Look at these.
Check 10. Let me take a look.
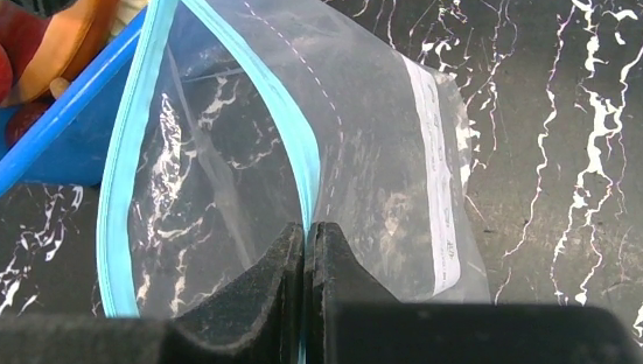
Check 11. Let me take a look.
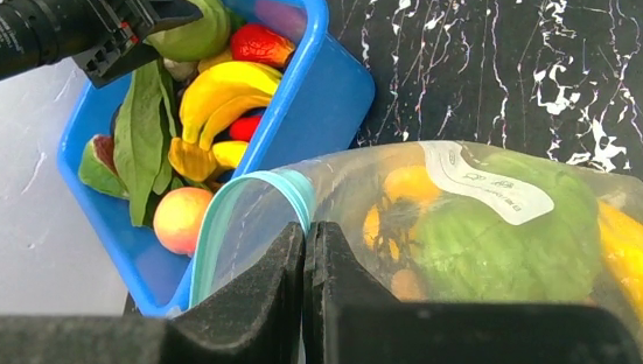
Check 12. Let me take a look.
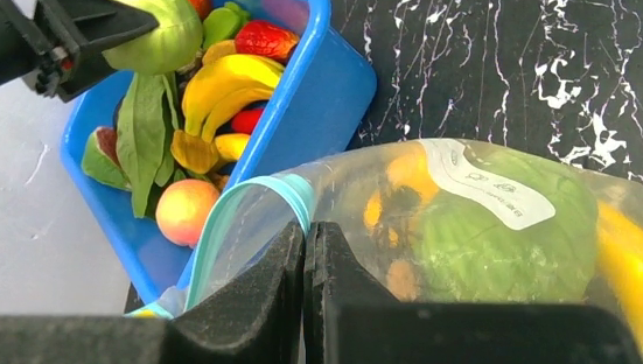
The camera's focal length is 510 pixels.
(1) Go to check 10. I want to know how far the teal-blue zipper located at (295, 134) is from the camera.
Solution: 10.7 centimeters.
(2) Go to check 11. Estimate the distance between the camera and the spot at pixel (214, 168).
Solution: 57.4 centimeters.
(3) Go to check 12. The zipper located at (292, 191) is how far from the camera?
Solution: 14.9 centimeters.
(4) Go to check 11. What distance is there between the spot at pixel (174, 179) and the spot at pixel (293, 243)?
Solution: 46.0 centimeters.
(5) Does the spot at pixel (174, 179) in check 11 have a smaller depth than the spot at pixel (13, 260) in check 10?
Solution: Nope.
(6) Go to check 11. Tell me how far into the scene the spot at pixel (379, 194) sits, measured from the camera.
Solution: 18.0 centimeters.
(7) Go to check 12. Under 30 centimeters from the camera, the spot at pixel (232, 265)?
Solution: Yep.
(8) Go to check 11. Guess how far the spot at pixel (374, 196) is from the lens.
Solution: 17.8 centimeters.
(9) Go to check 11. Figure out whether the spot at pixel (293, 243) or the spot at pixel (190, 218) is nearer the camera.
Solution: The spot at pixel (293, 243).
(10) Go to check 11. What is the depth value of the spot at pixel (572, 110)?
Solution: 36.1 centimeters.
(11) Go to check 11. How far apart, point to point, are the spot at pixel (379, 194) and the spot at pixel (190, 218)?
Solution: 36.9 centimeters.
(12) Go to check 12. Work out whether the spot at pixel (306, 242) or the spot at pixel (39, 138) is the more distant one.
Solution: The spot at pixel (39, 138).
